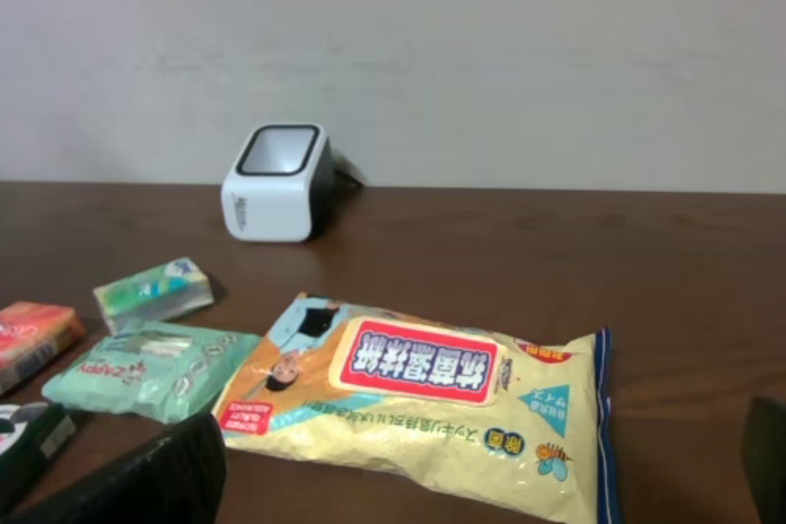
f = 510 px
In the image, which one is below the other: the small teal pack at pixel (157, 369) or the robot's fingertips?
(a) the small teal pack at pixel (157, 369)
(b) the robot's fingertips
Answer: b
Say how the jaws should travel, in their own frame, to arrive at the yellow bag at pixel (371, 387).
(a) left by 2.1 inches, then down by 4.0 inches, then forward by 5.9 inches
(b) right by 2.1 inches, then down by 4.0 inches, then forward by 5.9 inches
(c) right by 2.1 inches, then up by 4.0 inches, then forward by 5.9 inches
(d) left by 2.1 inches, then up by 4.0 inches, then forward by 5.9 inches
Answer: a
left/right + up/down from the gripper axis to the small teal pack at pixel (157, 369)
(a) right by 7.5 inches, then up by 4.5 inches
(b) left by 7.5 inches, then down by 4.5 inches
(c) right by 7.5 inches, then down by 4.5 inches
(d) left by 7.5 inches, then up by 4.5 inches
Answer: b
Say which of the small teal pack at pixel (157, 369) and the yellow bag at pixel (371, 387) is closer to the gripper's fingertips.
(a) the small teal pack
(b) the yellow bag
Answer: b
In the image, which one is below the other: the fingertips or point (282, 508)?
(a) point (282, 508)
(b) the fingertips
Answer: a
